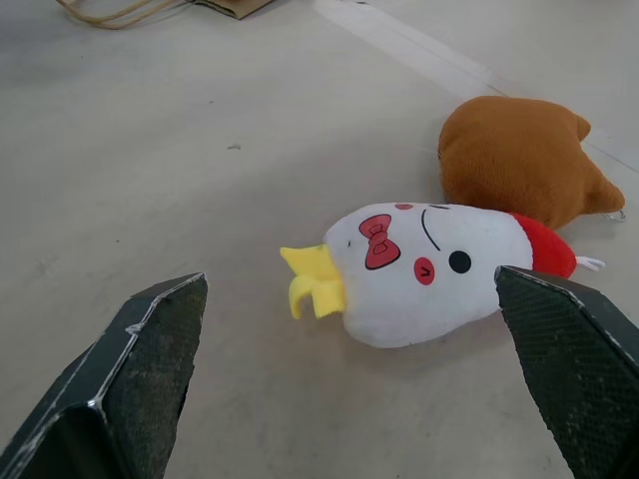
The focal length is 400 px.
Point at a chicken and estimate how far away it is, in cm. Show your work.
Location: (429, 270)
Endpoints: (411, 203), (462, 324)
Apparent size = √((462 − 411)² + (324 − 203)²) = 131 px
Physical size ≈ 5.2 cm
Distance = focal length × physical size ÷ apparent size = 400 × 5.2 ÷ 131 = 15.9 cm
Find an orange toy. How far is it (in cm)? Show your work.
Location: (524, 161)
Endpoints: (439, 136), (609, 181)
Apparent size = √((609 − 439)² + (181 − 136)²) = 176 px
Physical size ≈ 8.7 cm
Distance = focal length × physical size ÷ apparent size = 400 × 8.7 ÷ 176 = 19.8 cm
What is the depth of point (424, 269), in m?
0.145
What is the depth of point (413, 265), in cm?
14.6
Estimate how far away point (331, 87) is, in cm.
28.3
